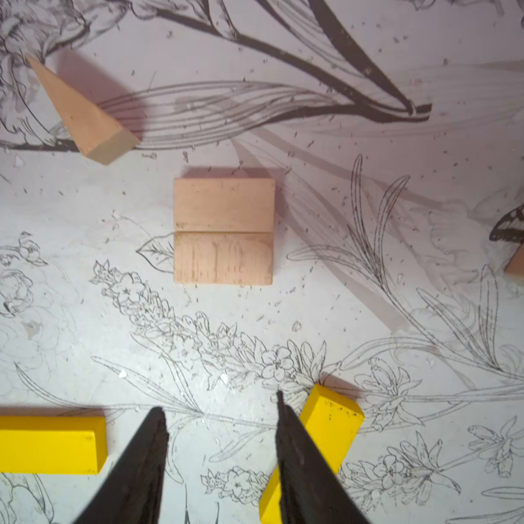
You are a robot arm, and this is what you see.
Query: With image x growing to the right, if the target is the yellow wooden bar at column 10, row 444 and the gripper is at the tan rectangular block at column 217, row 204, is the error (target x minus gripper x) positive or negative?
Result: negative
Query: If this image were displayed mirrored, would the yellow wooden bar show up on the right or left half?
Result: right
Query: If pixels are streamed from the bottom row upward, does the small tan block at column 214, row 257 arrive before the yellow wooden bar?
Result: no
